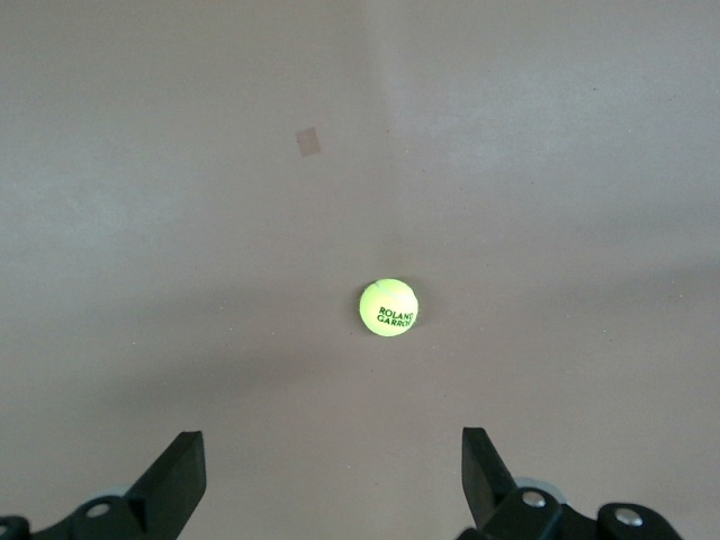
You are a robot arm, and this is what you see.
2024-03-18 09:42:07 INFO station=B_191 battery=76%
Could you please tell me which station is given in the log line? B_191
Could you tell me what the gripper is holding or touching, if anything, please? The gripper isn't holding or touching anything.
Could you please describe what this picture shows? A bright yellow-green ball with dark lettering rests on a plain greyish surface, with two black gripper fingers reaching in from the bottom edge.
Estimate the distance that separates point <351, 433> and the ball @ <388, 307>. Use a full sentence. The vector from point <351, 433> to the ball @ <388, 307> has a length of 20.4 cm.
how far away is the ball @ <388, 307> from the camera in this shot
Use a full sentence. Seen from the camera, the ball @ <388, 307> lies at a depth of 48.9 cm.
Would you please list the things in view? Yellow-green ball, black gripper fingers, greyish surface, small tan square mark
I need to know: is point <185, 87> over 80 cm from the camera? Yes or no? no
